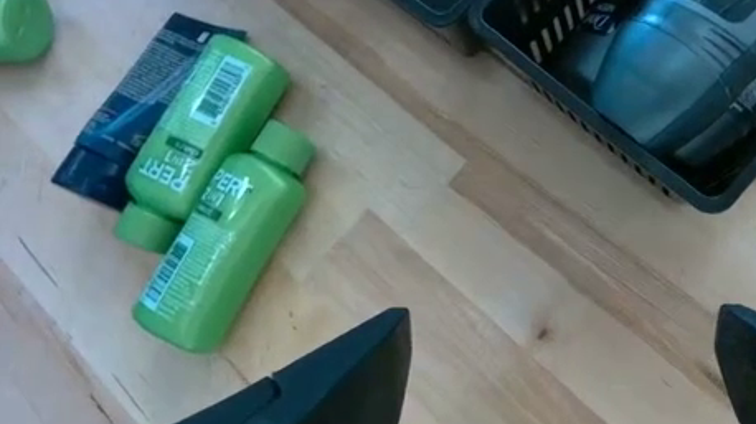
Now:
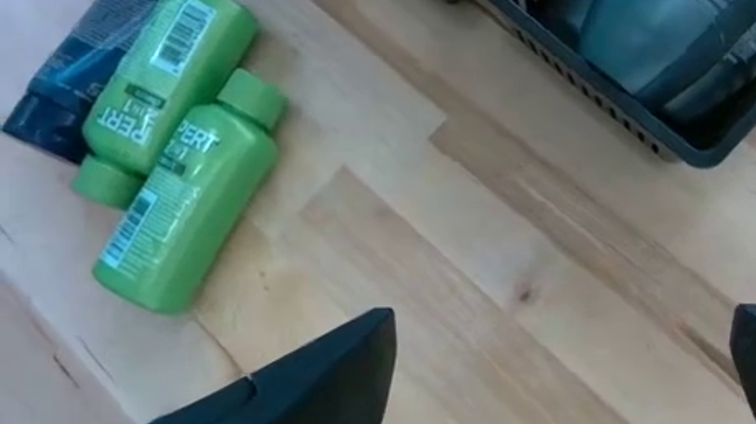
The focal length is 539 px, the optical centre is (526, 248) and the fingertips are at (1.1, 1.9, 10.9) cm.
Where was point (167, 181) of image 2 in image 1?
[203, 226]
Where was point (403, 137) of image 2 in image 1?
[425, 182]
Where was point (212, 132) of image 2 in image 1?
[246, 180]
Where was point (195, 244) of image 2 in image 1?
[228, 286]
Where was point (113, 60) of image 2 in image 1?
[155, 113]
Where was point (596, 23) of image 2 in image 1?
[608, 78]
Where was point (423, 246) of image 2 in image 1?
[444, 286]
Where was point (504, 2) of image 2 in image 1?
[519, 57]
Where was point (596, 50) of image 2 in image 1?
[608, 102]
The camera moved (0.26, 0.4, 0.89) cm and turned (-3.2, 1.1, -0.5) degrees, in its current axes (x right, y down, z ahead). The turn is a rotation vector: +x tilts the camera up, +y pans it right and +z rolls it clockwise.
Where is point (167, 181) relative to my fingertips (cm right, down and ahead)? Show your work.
Match in image 1: (203, 226)
Lens distortion: small
Without the rotation = (203, 226) rotated by (3.2, -1.1, 0.5) degrees = (188, 192)
Shift in x = 188 - 167 = 21 px
Pixels from centre = 188 - 526 = -338 px
Depth = (focal length * move right - pixels from centre * move ahead) / shift = (539 * 0.26 - (-338) * 0.89) / 21 = (140.14 - (-300.82)) / 21 = 440.96 / 21 = 21.0 cm
Right of the camera ≈ -14.2 cm
Down from the camera ≈ -2.6 cm
Offset = (right, down, depth) - fingertips = (-14.2, -2.6, 21.0) - (1.1, 1.9, 10.9) = (-15.3, -4.5, 10.1) cm
Between the fingers? no
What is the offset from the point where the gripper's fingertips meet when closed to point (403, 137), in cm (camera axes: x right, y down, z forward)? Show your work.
Match in image 1: (425, 182)
Lens distortion: small
Without the rotation = (425, 182) rotated by (3.2, -1.1, 0.5) degrees = (414, 150)
Shift in y = 150 - 137 = 13 px
Pixels from centre = 150 - 248 = -98 px
Depth = (focal length * move down - pixels from centre * move ahead) / shift = (539 * 0.4 - (-98) * 0.89) / 13 = (215.6 - (-87.22)) / 13 = 302.82 / 13 = 23.3 cm
Right of the camera = (x - centre x) * depth / focal length = (403 - 526) * 23.3 / 539 = -5.3 cm
Down from the camera = (y - centre y) * depth / focal length = (137 - 248) * 23.3 / 539 = -4.8 cm
Offset = (right, down, depth) - fingertips = (-5.3, -4.8, 23.3) - (1.1, 1.9, 10.9) = (-6.4, -6.7, 12.4) cm
Between the fingers? no
